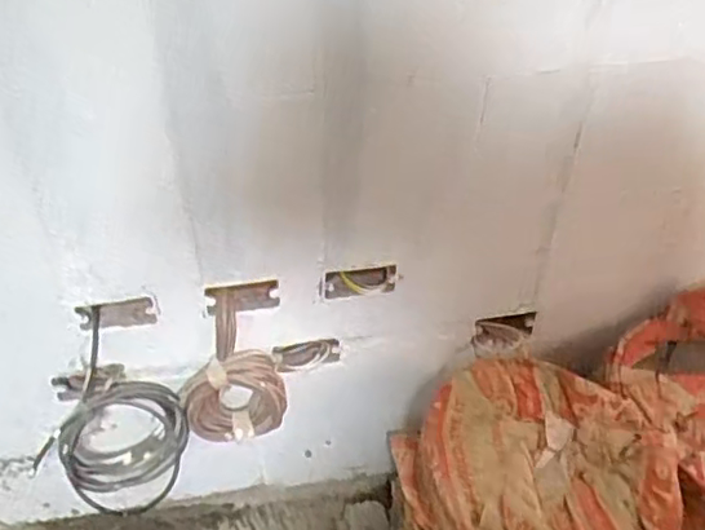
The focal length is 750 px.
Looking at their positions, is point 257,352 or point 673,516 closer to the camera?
point 673,516

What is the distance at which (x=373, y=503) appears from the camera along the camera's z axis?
126.6cm

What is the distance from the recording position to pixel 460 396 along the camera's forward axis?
1007 mm

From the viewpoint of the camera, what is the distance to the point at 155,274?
0.930 meters

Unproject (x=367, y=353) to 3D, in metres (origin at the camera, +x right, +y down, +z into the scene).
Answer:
(0.022, 0.130, 1.100)

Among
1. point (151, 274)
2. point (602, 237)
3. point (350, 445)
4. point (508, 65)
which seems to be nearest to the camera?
point (508, 65)

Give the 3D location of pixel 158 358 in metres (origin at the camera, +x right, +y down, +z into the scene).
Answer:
(-0.269, 0.129, 1.033)

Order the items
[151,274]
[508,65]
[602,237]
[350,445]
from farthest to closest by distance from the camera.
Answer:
[350,445] > [602,237] > [151,274] > [508,65]

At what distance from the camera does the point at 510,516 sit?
879 mm

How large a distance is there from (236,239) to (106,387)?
0.983 feet

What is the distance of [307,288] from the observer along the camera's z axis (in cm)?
99.2

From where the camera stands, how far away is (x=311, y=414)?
46.49 inches

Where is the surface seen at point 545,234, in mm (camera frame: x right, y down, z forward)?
(257, -40, 996)

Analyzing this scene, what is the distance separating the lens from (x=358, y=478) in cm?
130.9

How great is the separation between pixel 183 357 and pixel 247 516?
0.412 metres

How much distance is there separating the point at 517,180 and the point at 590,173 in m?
0.095

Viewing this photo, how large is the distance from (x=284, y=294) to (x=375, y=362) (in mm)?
209

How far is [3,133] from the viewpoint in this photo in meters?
0.754

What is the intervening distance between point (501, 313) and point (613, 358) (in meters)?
0.170

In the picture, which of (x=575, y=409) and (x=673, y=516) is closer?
(x=673, y=516)

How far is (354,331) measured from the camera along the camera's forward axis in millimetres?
1059

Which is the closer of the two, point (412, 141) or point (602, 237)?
point (412, 141)

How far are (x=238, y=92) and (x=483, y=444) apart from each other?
0.537 metres
